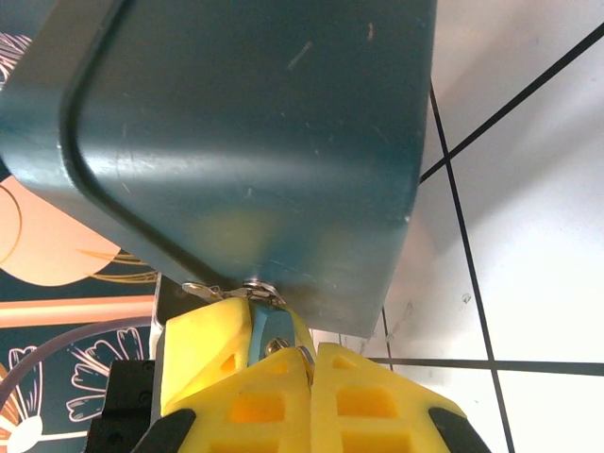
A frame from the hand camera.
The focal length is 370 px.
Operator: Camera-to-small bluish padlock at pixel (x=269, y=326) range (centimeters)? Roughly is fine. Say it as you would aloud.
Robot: Twelve centimetres
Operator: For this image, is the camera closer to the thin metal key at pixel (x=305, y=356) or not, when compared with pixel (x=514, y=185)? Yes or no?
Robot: Yes
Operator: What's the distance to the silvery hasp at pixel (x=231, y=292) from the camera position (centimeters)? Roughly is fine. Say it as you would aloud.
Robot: Thirteen centimetres
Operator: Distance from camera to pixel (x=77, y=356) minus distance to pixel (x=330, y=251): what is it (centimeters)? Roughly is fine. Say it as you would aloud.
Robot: Fifty-four centimetres
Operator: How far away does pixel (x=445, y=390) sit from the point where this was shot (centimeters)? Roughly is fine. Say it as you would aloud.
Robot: Nineteen centimetres
